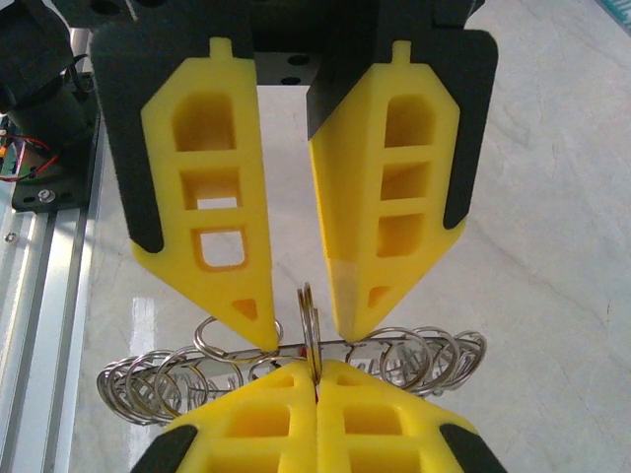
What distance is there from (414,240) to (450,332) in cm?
26.7

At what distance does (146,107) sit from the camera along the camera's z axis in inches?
2.61

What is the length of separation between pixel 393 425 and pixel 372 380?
1.0cm

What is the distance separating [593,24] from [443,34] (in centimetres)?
67.1

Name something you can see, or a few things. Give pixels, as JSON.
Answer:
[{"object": "small split ring", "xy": [311, 315]}]

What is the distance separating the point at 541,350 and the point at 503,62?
381 millimetres

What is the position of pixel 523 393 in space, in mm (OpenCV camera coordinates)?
(167, 123, 302)

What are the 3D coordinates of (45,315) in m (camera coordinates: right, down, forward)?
(-0.225, 0.066, 0.326)

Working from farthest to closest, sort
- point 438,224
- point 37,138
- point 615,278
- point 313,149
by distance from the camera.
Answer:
point 37,138 > point 615,278 > point 313,149 > point 438,224

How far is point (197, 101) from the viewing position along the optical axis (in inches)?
2.73

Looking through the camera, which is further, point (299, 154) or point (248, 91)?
point (299, 154)

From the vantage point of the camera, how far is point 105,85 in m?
0.064

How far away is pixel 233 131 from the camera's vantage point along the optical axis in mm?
73

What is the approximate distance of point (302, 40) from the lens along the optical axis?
100 millimetres

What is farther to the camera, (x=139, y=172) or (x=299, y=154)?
(x=299, y=154)

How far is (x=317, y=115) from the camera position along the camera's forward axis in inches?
4.52

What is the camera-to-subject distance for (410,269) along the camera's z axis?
0.089m

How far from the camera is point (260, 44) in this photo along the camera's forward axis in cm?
9.9
